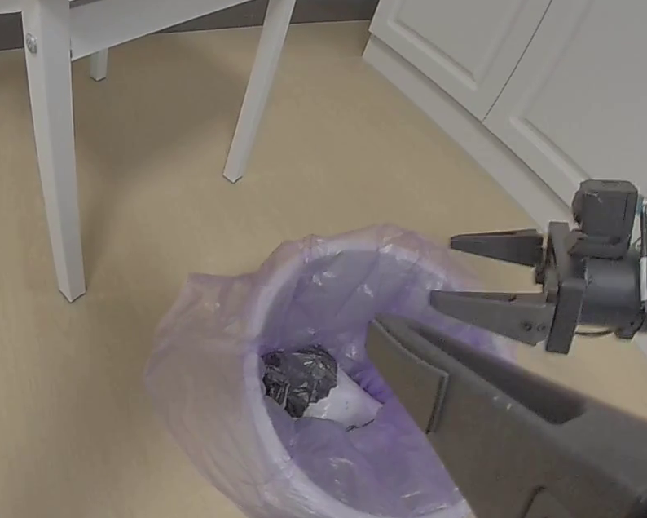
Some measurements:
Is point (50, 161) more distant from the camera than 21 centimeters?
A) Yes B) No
A
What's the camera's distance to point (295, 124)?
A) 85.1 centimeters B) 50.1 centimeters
A
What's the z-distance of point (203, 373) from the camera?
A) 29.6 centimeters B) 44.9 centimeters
A
